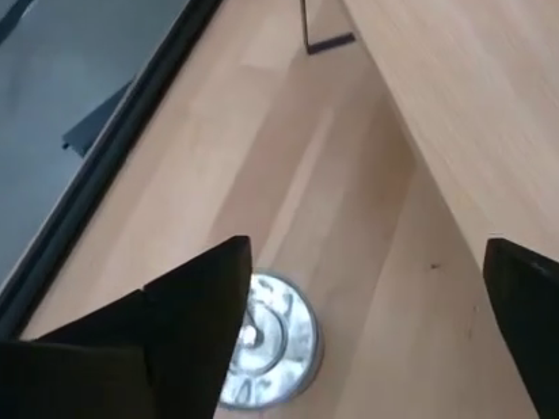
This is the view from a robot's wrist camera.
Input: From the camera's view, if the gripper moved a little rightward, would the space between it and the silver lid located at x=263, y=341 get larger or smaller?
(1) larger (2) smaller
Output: (1) larger
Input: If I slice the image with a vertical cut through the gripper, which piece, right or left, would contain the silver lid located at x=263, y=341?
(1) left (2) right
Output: (1) left
